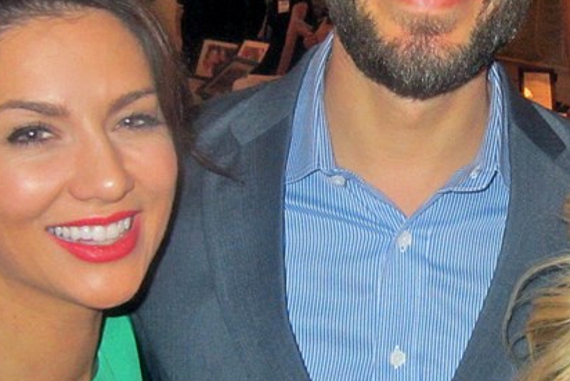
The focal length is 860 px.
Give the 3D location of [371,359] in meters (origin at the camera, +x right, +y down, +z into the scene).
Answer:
(0.15, 0.29, 1.48)

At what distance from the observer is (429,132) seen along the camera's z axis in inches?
62.2

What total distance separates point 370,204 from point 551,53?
244 inches

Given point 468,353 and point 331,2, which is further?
point 331,2

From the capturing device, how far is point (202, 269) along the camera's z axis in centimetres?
154

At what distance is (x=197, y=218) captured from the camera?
5.12 ft

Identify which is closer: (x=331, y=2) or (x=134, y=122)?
(x=134, y=122)

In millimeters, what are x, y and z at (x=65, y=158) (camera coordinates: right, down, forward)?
(-304, -47, 1281)

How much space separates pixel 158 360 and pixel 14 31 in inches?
24.5

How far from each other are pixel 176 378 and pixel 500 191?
67 cm

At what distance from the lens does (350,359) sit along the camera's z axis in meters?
1.49

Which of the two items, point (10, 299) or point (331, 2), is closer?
point (10, 299)

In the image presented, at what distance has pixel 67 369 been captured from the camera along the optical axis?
4.73ft

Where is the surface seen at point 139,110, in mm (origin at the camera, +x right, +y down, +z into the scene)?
(-215, -122, 1338)

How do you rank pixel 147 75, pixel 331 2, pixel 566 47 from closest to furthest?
pixel 147 75 → pixel 331 2 → pixel 566 47

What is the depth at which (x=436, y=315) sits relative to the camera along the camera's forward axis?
1.48 metres

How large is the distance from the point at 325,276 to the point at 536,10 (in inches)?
245

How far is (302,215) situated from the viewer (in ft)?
5.27

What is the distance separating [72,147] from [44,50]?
0.46ft

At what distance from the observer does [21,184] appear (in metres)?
1.27

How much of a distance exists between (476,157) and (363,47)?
0.30m

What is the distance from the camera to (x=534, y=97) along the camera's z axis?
493cm

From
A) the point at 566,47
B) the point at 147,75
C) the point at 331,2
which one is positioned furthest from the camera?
the point at 566,47
